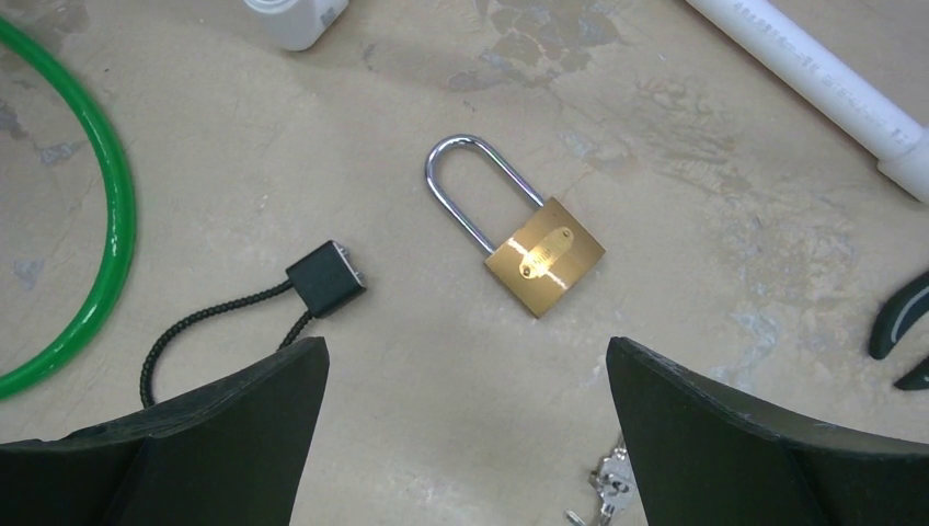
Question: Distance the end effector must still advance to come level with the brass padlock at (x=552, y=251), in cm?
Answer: 11.0 cm in the pointing direction.

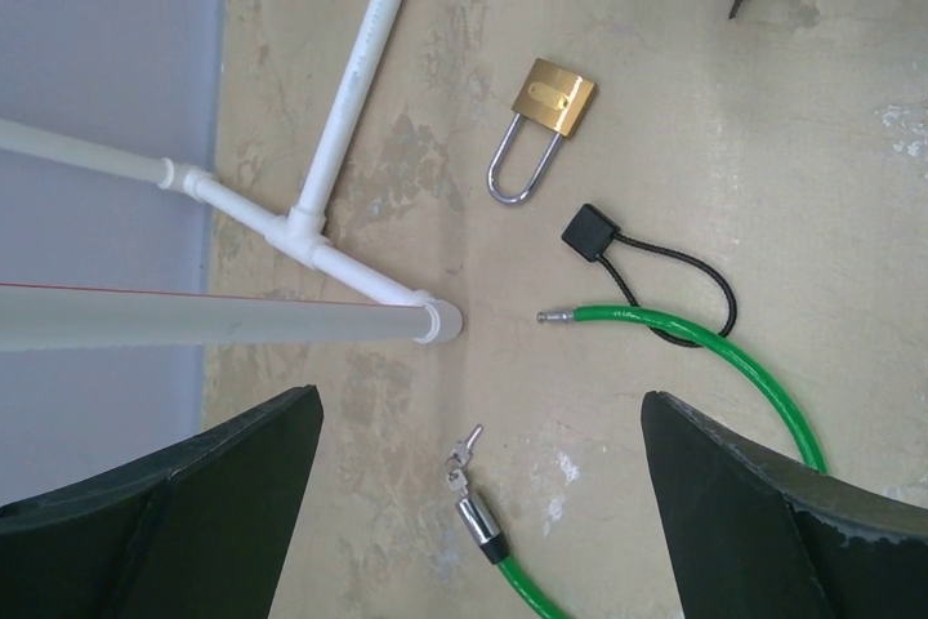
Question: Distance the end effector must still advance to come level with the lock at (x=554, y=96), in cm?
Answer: 33.2 cm in the pointing direction.

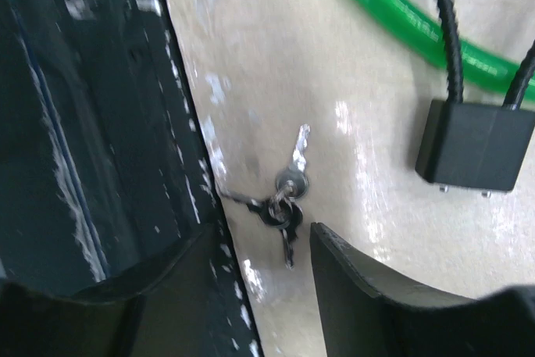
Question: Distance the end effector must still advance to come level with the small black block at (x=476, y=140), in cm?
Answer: 0.8 cm in the pointing direction.

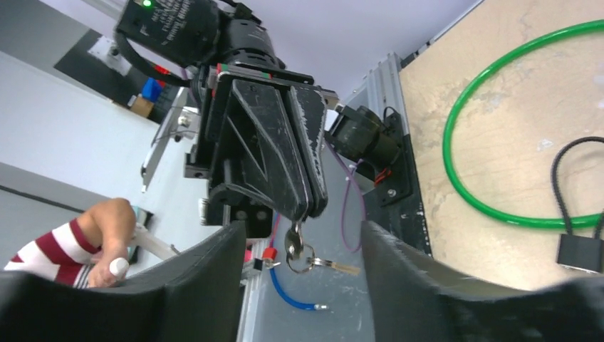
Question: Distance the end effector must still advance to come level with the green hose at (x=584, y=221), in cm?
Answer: 9.4 cm in the pointing direction.

